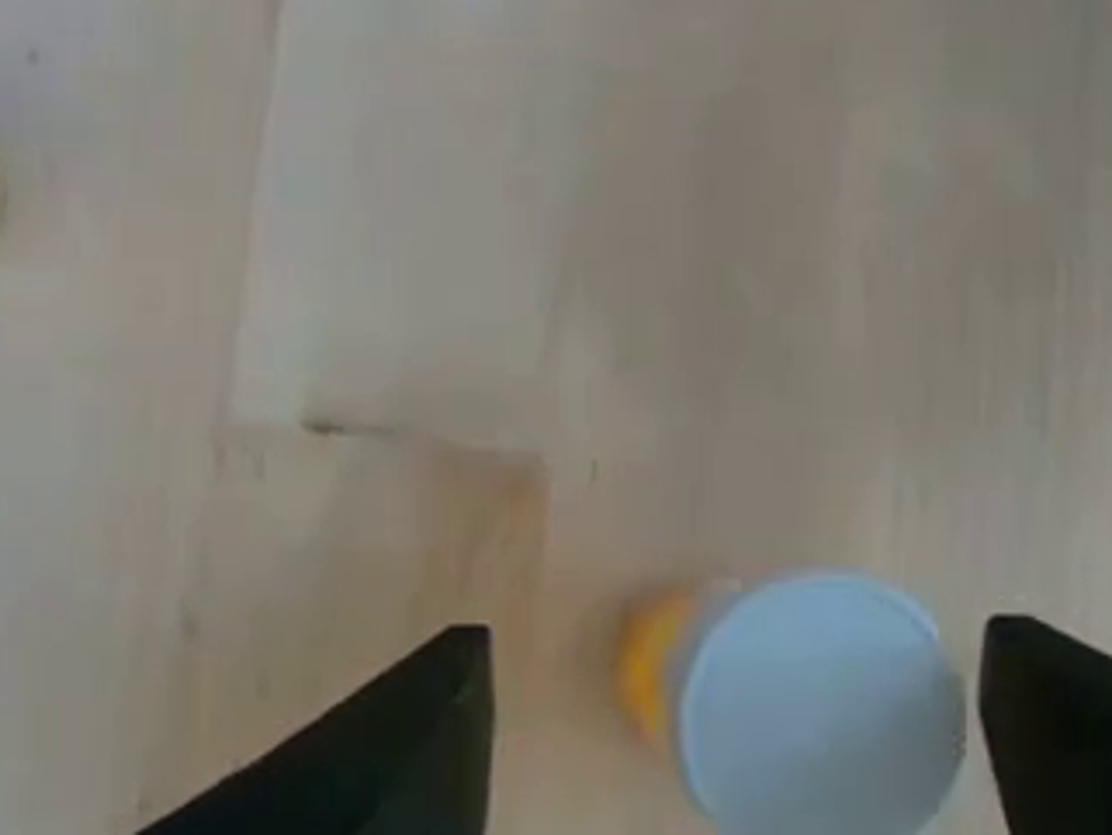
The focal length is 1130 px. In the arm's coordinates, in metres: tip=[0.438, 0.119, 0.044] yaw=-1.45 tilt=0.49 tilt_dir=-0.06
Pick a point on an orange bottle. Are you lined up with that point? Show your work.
Orange bottle: at (819, 718)
Going straight down, the gripper lands at: (764, 678)
Offset right in the image ≈ 0.002 m
Offset up in the image ≈ -0.003 m
Image right, in the arm's axes = (cos(yaw), sin(yaw)) = (cos(-1.45), sin(-1.45)) = (0.121, -0.993)
Image up, in the arm's axes = (-sin(yaw), cos(yaw)) = (0.993, 0.121)
Move = offset right * image right + offset up * image up = 0.002 * (0.121, -0.993) + (-0.003) * (0.993, 0.121) = (-0.003, -0.002) m
New position = tip + move = (0.438, 0.119) + (-0.003, -0.002) = (0.435, 0.117) m
Length of the move = sqrt((-0.003)^2 + (-0.002)^2) = 0.004 m
Lined up (within 0.02 m)? 0.004 < 0.02, so yes
